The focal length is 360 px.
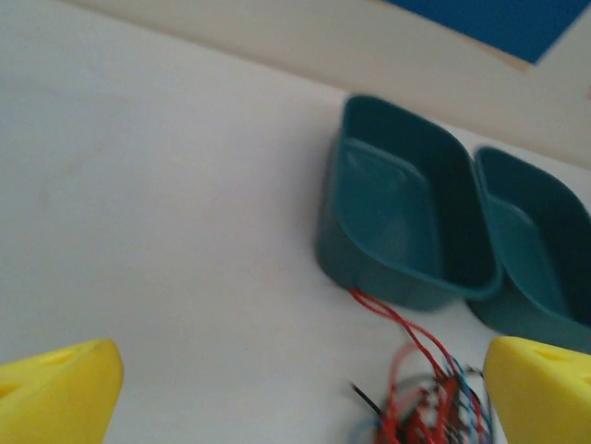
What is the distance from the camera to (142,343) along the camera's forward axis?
23.4 centimetres

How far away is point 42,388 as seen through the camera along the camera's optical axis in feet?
0.223

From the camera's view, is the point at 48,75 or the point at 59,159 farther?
the point at 48,75

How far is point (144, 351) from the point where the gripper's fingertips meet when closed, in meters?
0.177

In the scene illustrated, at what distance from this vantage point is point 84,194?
0.284 metres

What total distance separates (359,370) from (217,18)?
443mm

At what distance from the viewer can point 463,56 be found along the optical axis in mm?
530

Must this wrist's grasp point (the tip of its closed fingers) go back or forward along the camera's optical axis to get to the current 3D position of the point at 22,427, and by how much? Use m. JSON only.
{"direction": "back", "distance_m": 0.030}

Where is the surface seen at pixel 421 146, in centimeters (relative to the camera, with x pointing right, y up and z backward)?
(15.7, 9.3, -45.3)

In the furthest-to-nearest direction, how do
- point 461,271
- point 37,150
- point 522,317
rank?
point 461,271
point 522,317
point 37,150

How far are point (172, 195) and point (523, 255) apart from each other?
1.362 ft

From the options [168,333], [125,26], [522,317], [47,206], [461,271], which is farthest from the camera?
[125,26]

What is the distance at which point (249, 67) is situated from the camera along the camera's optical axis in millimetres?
490

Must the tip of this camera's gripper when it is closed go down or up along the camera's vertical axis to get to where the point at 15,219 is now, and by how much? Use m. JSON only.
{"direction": "up", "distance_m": 0.036}

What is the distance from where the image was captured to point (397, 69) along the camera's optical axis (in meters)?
0.539

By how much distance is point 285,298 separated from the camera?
0.962 feet

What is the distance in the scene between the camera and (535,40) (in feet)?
1.701

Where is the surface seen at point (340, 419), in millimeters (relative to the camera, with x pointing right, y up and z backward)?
(31, -137, -250)

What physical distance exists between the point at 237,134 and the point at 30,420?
1.167 feet

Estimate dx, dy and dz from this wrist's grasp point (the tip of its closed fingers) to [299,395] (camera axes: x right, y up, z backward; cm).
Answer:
(0.1, -8.5, -15.7)

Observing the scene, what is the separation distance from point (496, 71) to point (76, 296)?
0.619 m

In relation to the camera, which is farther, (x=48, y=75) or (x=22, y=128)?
(x=48, y=75)

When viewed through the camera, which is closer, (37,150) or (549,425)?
(549,425)

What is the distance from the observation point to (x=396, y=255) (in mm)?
365

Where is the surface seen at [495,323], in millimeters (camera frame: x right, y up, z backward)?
(190, -97, -343)

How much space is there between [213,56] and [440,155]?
31.7 cm

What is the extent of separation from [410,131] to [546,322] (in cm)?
25.1
